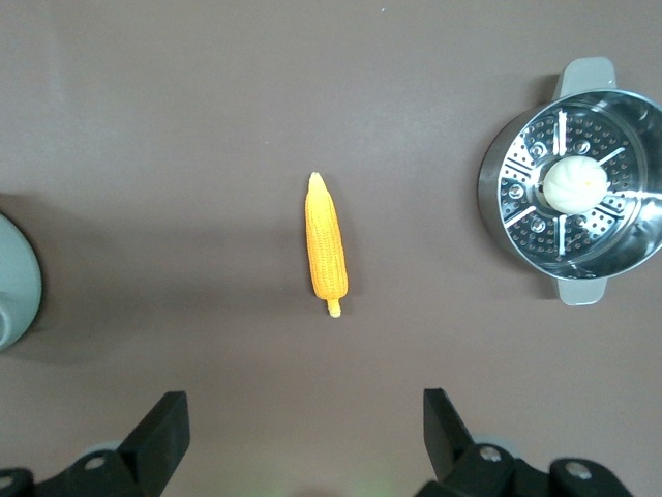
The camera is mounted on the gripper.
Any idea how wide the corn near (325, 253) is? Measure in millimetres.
Around 48 millimetres across.
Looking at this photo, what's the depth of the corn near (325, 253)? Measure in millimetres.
Estimated at 556 millimetres.
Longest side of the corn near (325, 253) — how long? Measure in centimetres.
Somewhere around 20.9 centimetres.
